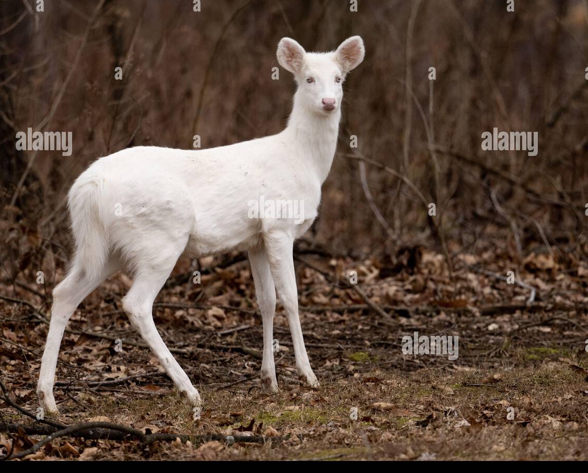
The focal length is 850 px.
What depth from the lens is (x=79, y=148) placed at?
1091cm

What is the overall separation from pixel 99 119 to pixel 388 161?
17.3ft

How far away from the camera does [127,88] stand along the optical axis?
398 inches

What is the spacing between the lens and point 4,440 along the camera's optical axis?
5321 millimetres

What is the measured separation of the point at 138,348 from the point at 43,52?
4505mm

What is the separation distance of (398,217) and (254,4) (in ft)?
34.3

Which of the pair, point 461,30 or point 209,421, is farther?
point 461,30

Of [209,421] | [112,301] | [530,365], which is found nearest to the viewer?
[209,421]

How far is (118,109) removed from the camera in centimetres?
1032

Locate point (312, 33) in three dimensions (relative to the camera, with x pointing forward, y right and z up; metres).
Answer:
(13.48, 0.30, 3.21)

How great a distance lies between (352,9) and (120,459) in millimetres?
6690

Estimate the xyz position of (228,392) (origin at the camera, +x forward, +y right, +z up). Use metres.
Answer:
(6.74, -0.52, -1.23)

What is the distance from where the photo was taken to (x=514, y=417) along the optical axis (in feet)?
18.9

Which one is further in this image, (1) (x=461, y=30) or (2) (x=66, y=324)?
(1) (x=461, y=30)

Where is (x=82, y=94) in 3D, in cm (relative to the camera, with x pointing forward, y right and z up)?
(1253, -312, 209)

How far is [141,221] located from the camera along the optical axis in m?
6.24

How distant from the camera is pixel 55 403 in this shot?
617 cm

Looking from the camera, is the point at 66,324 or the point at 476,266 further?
the point at 476,266

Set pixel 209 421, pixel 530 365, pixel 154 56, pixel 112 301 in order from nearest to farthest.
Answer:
1. pixel 209 421
2. pixel 530 365
3. pixel 112 301
4. pixel 154 56

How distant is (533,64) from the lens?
54.9 ft

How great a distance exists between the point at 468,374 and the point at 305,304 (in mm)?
2834

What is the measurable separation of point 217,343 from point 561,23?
627 centimetres

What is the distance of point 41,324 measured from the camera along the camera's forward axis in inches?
321
